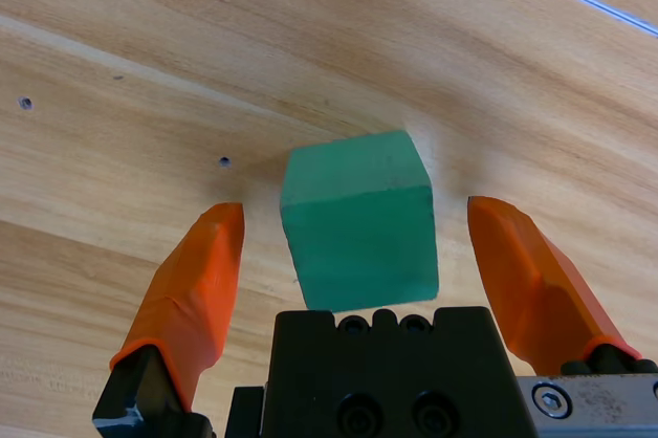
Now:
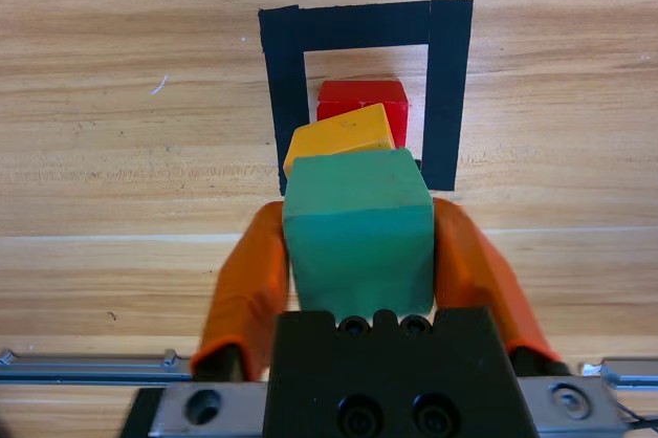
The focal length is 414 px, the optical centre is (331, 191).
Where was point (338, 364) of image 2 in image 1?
on the gripper
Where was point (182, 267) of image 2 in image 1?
out of view
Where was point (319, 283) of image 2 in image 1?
moved
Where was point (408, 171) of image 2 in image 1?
moved
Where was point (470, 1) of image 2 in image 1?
out of view
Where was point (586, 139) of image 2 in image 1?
out of view
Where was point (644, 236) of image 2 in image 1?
out of view
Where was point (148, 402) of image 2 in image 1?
on the gripper
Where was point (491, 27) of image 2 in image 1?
out of view
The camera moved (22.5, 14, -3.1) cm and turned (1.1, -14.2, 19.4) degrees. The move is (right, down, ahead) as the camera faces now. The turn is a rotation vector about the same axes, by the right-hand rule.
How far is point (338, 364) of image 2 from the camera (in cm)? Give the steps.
Match in image 1: it moves with the camera, so can't triangulate
Estimated depth ~ 7.1 cm
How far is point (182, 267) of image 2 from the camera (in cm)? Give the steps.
Match in image 1: out of view, so can't triangulate
Estimated depth ~ 27.8 cm
